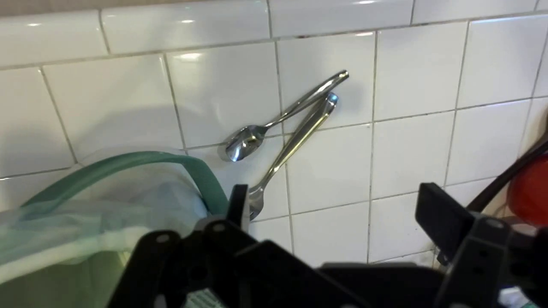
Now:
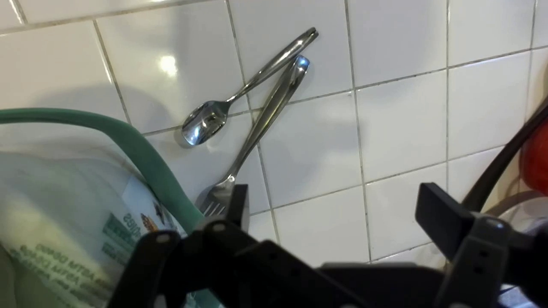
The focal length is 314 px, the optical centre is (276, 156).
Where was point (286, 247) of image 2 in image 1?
[298, 247]
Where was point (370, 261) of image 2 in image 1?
[367, 263]
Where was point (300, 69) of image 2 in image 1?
[332, 103]
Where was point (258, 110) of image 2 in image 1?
[290, 134]
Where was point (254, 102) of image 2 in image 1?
[287, 127]
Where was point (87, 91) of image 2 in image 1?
[152, 110]
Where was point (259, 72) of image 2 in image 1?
[297, 103]
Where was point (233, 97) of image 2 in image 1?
[270, 123]
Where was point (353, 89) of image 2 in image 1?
[372, 122]
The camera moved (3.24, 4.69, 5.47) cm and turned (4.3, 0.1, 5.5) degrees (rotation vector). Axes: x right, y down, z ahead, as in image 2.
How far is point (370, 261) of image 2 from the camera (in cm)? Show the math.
In image 1: (367, 263)
Lens distortion: small
Corrected for the turn = (367, 263) rotated by (-4.3, -0.1, -5.5) degrees = (380, 280)
Shift in y = 280 − 261 = 19 px
Pixels from centre = 280 − 156 = 124 px
Depth = (focal length × move down − pixels from centre × move ahead) / shift = (314 × 4.69 − 124 × 5.47) / 19 = (1472.66 − 678.28) / 19 = 794.38 / 19 = 41.8 cm
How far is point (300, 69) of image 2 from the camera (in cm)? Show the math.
In image 1: (332, 103)
Lens distortion: small
Corrected for the turn = (332, 103) rotated by (-4.3, -0.1, -5.5) degrees = (327, 122)
Shift in y = 122 − 69 = 53 px
Pixels from centre = 122 − 156 = -34 px
Depth = (focal length × move down − pixels from centre × move ahead) / shift = (314 × 4.69 − (-34) × 5.47) / 53 = (1472.66 − (-185.98)) / 53 = 1658.64 / 53 = 31.3 cm
